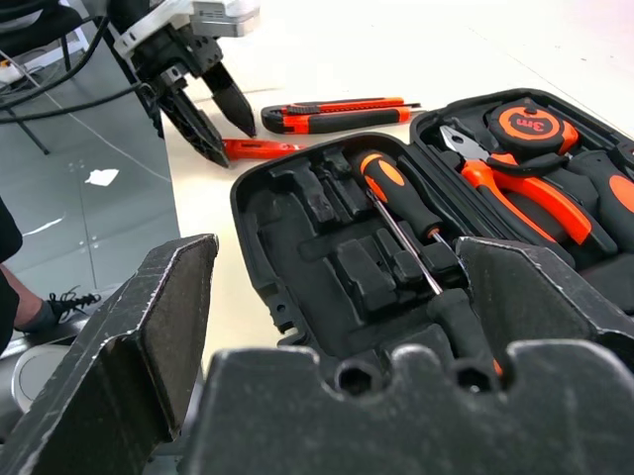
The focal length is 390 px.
Along the camera's viewing axis, the spot at pixel column 259, row 286 is 222 millimetres out.
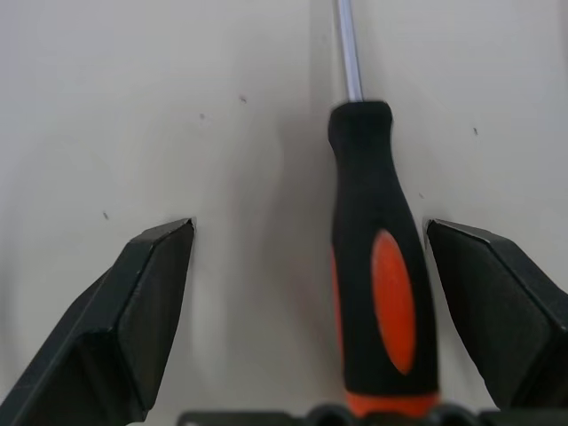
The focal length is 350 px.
Along the camera's viewing axis, the spot at pixel column 266, row 153 is 105 millimetres out.
